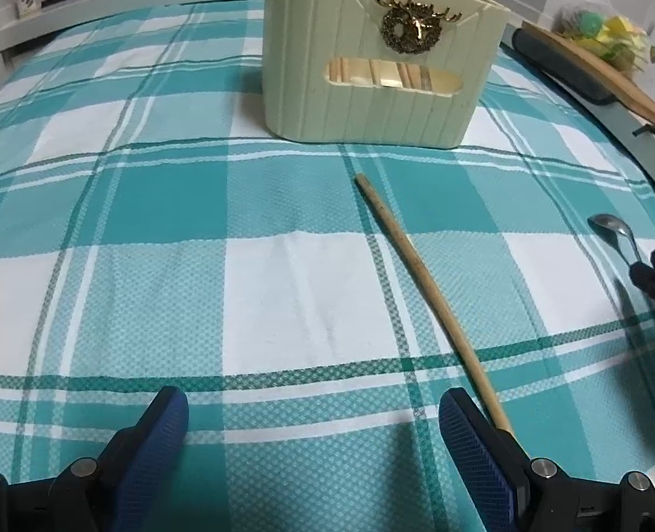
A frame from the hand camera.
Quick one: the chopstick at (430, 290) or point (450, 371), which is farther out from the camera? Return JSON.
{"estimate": "chopstick at (430, 290)"}
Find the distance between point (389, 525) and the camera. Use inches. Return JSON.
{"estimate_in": 4.3}
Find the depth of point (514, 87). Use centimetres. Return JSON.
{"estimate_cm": 41.1}
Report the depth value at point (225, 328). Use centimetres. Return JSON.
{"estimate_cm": 15.3}
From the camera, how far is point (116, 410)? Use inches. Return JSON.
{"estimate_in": 4.8}
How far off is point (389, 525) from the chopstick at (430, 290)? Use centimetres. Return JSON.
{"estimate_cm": 11.1}
